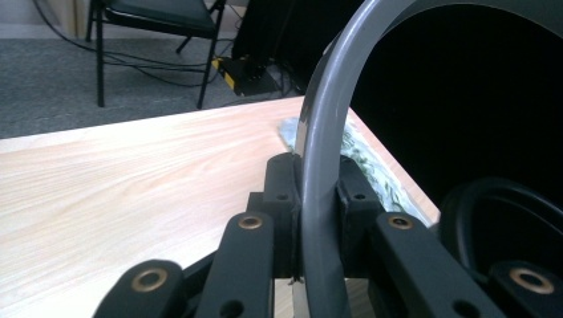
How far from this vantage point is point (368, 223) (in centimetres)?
7.5

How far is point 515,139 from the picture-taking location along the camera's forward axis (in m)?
1.064

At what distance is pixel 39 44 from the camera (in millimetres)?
1220

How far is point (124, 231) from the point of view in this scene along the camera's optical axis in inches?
13.08

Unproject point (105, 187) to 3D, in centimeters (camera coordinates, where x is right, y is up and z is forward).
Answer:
(-21.8, -3.5, 35.3)

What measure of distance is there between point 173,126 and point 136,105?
0.953 metres

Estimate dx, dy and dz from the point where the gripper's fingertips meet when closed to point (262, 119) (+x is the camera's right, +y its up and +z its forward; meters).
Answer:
(-0.049, 0.084, 0.452)

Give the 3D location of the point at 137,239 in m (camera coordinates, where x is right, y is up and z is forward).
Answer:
(-0.169, -0.094, 0.333)

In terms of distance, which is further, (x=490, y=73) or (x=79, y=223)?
(x=490, y=73)

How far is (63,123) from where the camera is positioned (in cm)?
106.1

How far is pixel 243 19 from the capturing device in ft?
4.760

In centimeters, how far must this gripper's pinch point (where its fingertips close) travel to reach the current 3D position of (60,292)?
30.1

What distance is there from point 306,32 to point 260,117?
1.184 meters

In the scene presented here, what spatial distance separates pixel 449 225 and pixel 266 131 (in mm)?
407

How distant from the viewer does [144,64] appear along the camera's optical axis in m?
1.436

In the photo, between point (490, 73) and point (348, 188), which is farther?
point (490, 73)

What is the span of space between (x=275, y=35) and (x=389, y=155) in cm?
113.8

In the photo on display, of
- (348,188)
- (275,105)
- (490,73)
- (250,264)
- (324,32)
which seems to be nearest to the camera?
(250,264)

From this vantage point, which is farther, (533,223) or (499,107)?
(499,107)

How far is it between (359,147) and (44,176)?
0.546 meters

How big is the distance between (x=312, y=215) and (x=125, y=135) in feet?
1.323

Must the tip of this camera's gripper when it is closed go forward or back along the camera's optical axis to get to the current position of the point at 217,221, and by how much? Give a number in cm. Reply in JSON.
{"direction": "forward", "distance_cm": 27.9}

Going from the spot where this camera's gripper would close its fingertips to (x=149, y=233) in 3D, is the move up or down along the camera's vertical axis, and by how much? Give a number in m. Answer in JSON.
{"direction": "down", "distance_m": 0.083}

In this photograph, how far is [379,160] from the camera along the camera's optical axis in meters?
0.641

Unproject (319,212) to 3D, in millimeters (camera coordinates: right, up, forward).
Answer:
(11, -15, 82)

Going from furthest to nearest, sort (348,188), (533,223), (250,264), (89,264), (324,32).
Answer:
(324,32)
(89,264)
(533,223)
(348,188)
(250,264)

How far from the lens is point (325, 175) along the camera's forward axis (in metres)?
0.085
